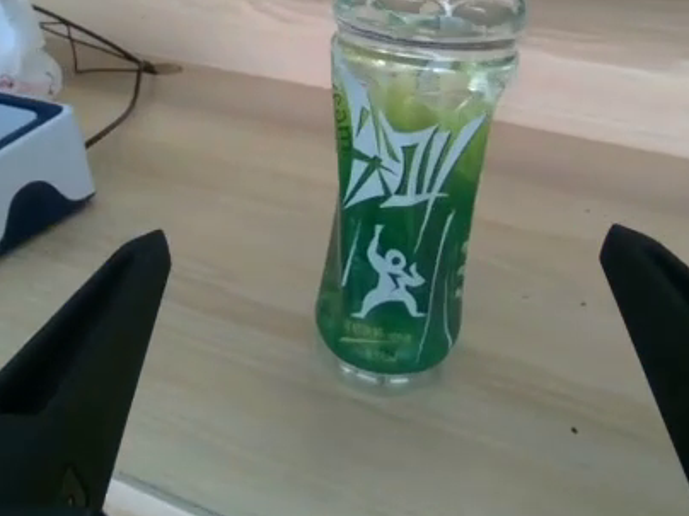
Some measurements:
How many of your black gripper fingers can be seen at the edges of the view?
Two
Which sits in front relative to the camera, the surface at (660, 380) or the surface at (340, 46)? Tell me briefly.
The surface at (660, 380), I think.
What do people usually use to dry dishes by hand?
A dish towel
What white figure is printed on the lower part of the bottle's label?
A person in an action pose
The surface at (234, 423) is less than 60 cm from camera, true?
yes
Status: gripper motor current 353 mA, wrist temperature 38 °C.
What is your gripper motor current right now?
353 mA
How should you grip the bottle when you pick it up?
Gently around the middle, keeping it upright
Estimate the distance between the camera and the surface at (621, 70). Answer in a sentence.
Its depth is about 51.7 cm.
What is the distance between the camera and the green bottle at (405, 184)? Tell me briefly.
Roughly 20.0 cm from the viewpoint.
